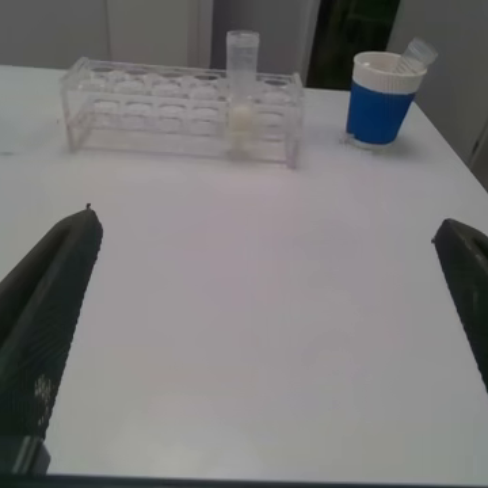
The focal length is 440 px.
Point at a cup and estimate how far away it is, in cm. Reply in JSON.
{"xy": [384, 88], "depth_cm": 45.5}
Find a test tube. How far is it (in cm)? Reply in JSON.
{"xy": [419, 54], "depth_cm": 46.6}
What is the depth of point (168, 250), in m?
0.346
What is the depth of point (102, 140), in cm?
47.2
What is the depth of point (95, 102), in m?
0.455
